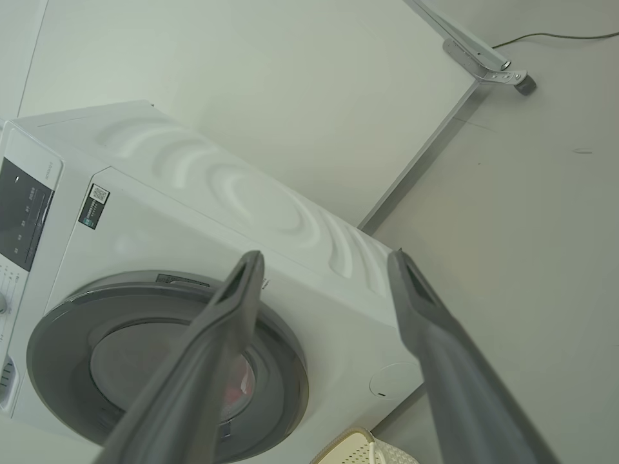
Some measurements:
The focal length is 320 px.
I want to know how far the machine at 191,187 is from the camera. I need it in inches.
19.0 in
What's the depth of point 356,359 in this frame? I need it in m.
0.547 m
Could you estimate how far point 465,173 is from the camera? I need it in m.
0.809 m
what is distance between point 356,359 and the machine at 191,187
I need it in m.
0.391 m
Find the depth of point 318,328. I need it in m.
0.511 m
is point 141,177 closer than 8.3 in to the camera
no
